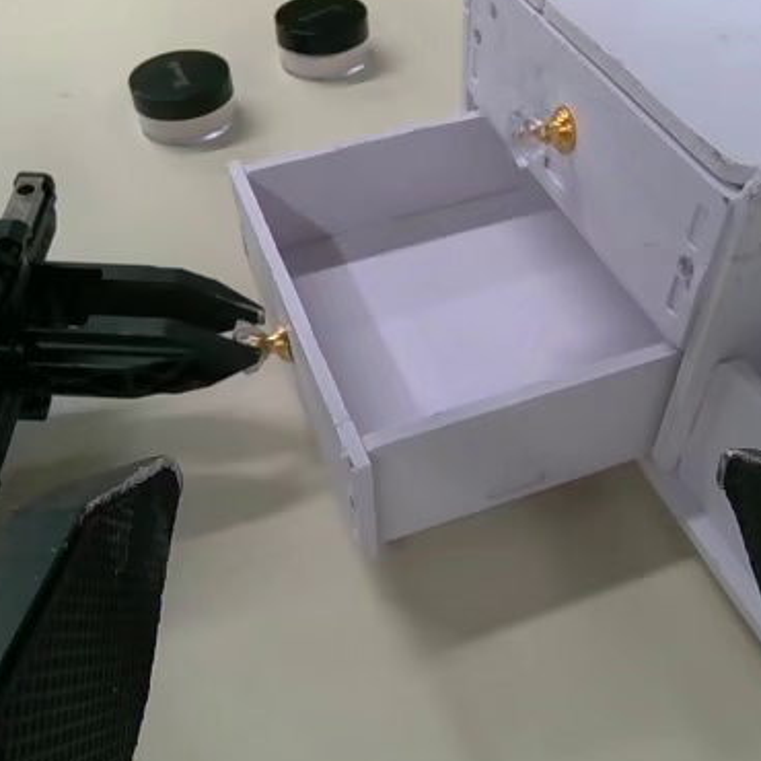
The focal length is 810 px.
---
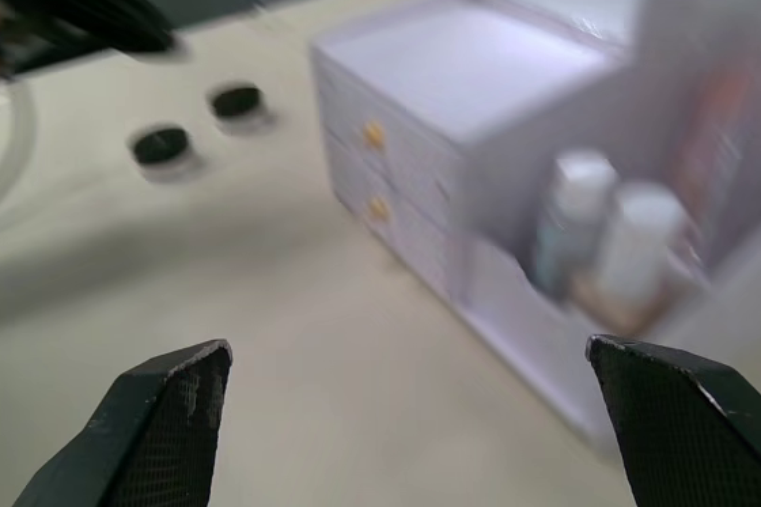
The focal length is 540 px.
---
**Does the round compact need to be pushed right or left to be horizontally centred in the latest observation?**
Right.

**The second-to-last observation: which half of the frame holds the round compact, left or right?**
Left.

